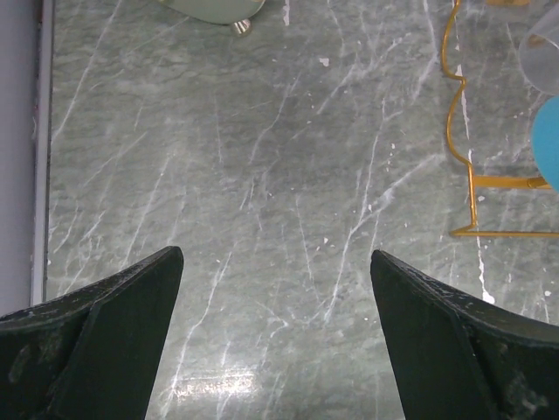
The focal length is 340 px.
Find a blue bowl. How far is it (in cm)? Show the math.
Pixel: (548, 146)
Opposite edges: (545, 103), (545, 179)
Size in pixels = 179 - 103 = 76 px
Actual size ≈ 5.5 cm
Depth = focal length × actual size / size in pixels = 340 × 5.5 / 76 = 24.6 cm
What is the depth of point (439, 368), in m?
0.09
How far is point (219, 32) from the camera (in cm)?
41.7
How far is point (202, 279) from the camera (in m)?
0.39
